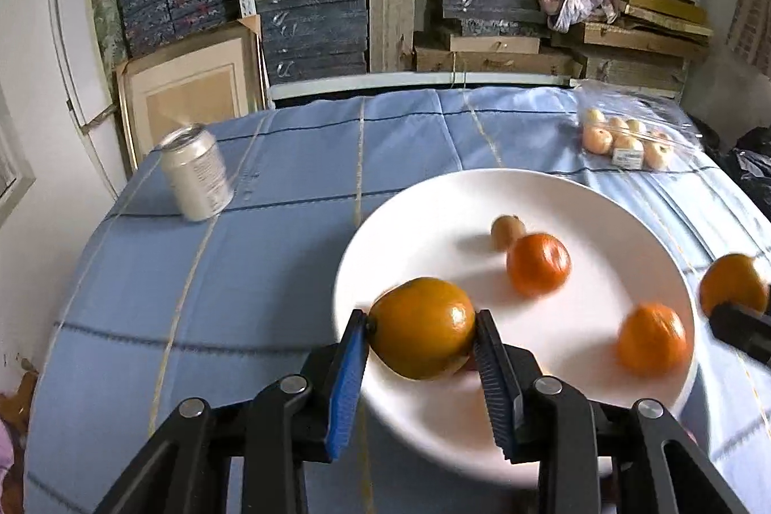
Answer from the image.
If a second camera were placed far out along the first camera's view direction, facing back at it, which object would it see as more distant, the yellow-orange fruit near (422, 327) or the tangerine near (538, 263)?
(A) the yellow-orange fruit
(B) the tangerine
A

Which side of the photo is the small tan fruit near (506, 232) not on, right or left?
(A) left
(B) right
A

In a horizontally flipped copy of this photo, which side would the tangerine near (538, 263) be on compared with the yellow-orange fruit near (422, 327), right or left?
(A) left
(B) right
A

